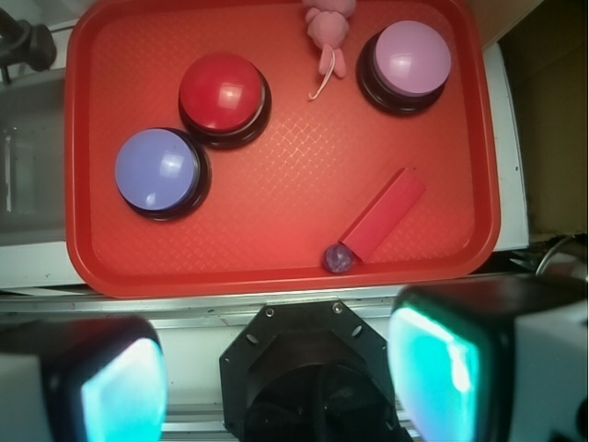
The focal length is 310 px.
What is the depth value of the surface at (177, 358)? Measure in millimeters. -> roughly 283 millimeters
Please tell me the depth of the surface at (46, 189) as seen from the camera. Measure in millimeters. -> roughly 310 millimeters
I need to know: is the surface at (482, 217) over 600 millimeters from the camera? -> no
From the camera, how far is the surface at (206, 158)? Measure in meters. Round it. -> roughly 0.28 meters
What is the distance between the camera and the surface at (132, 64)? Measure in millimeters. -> roughly 291 millimeters
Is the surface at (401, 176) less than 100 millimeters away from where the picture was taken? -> no
